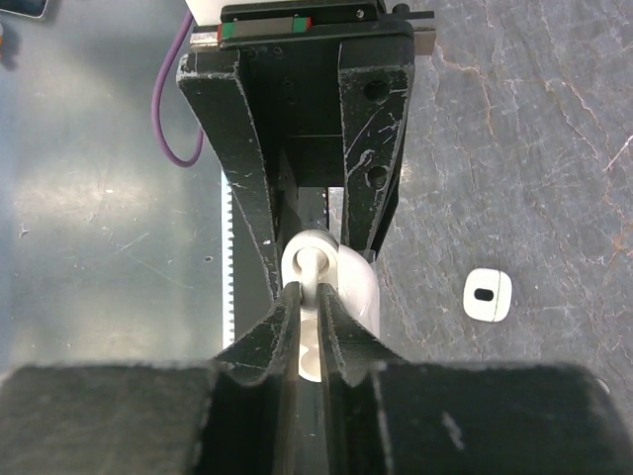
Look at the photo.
Which of the spot at column 128, row 98 and the spot at column 368, row 282 is the camera farther from? Reply in plain English.
Answer:
The spot at column 128, row 98, I'd say.
Find out if the spot at column 331, row 153 is farther than 4 inches from the camera
Answer:
yep
Tell me the distance from the camera to the spot at column 329, row 312. Reply in plain English.
Answer:
Roughly 4.6 inches from the viewpoint.
Along the viewing direction, how far away is the spot at column 155, row 242? Reply in plain English.
Answer:
The depth is 19.0 inches.
How much is the distance from the spot at column 599, row 347 to the spot at column 331, row 153? Reply in plain English.
Answer:
Just about 15.2 inches.
